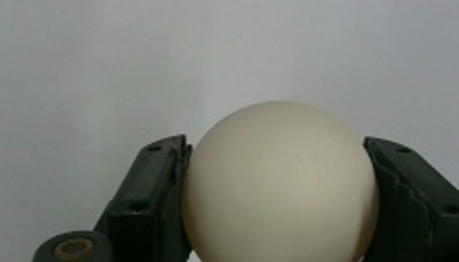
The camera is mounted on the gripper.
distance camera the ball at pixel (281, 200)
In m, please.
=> Around 0.070 m.
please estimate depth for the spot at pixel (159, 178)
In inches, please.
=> About 2.9 in.
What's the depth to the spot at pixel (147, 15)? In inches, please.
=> It's about 8.7 in away.
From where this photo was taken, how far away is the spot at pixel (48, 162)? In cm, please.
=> About 21.1 cm.
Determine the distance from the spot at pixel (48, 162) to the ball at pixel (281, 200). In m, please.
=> Straight line: 0.169 m.
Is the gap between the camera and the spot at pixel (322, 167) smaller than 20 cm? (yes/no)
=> yes
